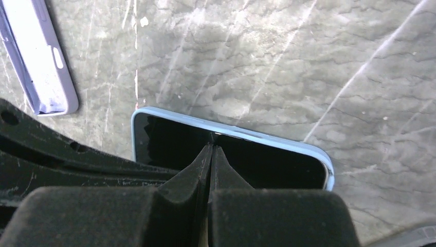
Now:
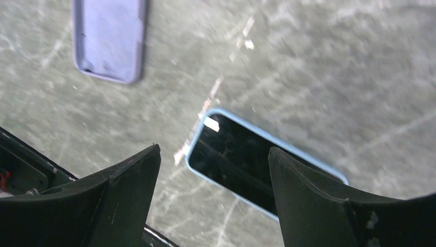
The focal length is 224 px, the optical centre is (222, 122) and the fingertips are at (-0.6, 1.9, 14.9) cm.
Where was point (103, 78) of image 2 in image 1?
[53, 115]
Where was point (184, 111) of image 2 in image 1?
[123, 125]
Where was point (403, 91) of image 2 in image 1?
out of view
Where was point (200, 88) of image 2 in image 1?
[125, 93]
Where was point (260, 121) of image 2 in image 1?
[190, 107]
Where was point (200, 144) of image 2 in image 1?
[139, 154]
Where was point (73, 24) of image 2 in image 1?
[19, 75]
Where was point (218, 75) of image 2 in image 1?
[134, 72]
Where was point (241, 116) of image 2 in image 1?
[169, 109]
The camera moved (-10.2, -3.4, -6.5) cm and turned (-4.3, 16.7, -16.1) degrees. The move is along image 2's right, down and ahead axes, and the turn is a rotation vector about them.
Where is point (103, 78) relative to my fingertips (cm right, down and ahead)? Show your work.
Match in image 1: (53, 115)
Lens distortion: small
Corrected for the turn = (53, 115) rotated by (4.3, -16.7, 16.1) degrees = (-71, 18)
Parallax in x = -71 - 103 = -174 px
Pixels from centre = -71 - 222 = -293 px
Depth = (focal length · move right - pixels from centre · move ahead) / parallax = (224 · (-10.2) - (-293) · (-6.5)) / (-174) = (-2284.8 - 1904.5) / (-174) = -4189.3 / (-174) = 24.1 cm
Right of the camera = (x - centre x) · depth / focal length = (103 - 222) · 24.1 / 224 = -12.8 cm
Down from the camera = (y - centre y) · depth / focal length = (78 - 122) · 24.1 / 224 = -4.7 cm
From the fingertips = (right, down, depth) - fingertips = (-12.8, -4.7, 24.1) - (-0.6, 1.9, 14.9) = (-12.2, -6.6, 9.2) cm
Between the fingers? no
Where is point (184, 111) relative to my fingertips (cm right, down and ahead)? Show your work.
Match in image 1: (123, 125)
Lens distortion: small
Corrected for the turn = (123, 125) rotated by (4.3, -16.7, 16.1) degrees = (37, 63)
Parallax in x = 37 - 184 = -147 px
Pixels from centre = 37 - 222 = -185 px
Depth = (focal length · move right - pixels from centre · move ahead) / parallax = (224 · (-10.2) - (-185) · (-6.5)) / (-147) = (-2284.8 - 1202.5) / (-147) = -3487.3 / (-147) = 23.7 cm
Right of the camera = (x - centre x) · depth / focal length = (184 - 222) · 23.7 / 224 = -4.0 cm
Down from the camera = (y - centre y) · depth / focal length = (111 - 122) · 23.7 / 224 = -1.2 cm
From the fingertips = (right, down, depth) - fingertips = (-4.0, -1.2, 23.7) - (-0.6, 1.9, 14.9) = (-3.4, -3.1, 8.8) cm
Between the fingers? no
